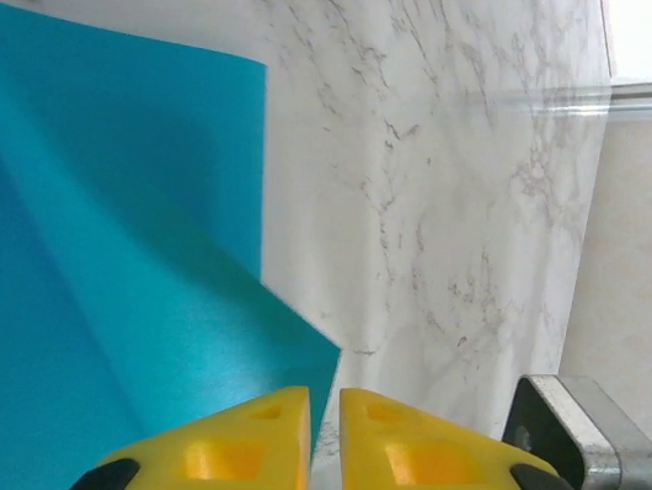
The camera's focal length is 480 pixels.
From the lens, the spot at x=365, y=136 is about 183 millimeters away.
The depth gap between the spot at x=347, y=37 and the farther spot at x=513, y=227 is 198 millimeters.
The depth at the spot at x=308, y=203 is 160 millimeters.
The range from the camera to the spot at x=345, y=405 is 81 millimeters.
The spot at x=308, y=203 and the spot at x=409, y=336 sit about 107 millimeters from each other.
